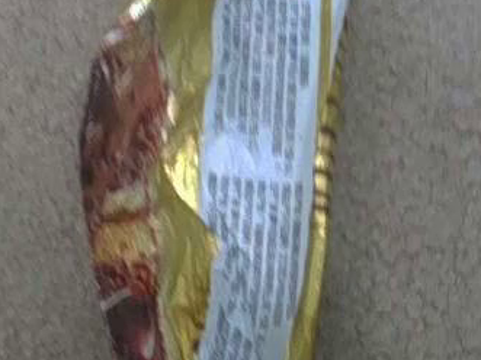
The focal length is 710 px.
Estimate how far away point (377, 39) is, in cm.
21.9
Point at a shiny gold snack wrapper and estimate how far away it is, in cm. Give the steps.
Location: (212, 232)
Endpoints: (89, 240), (325, 265)
Span in pixels = √((325 - 89)² + (265 - 240)²) = 237 px
Physical span ≈ 6.2 cm
Distance = focal length · physical span / span in pixels = 710 · 6.2 / 237 = 18.6 cm
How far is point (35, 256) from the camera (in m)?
0.216
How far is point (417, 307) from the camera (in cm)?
19.7
